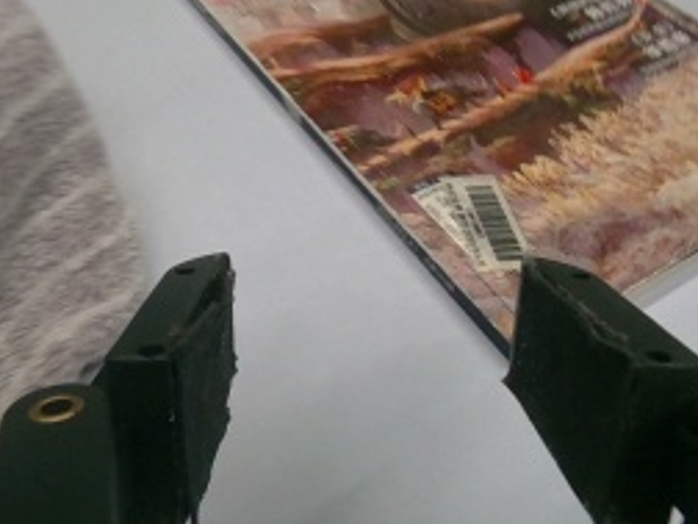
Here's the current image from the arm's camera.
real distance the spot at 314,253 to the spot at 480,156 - 6.9 cm
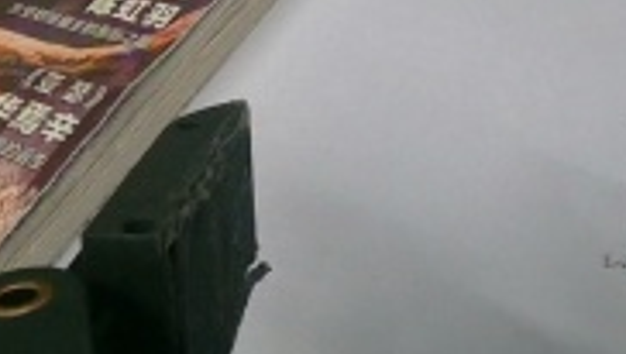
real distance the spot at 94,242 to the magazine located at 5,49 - 11.6 cm
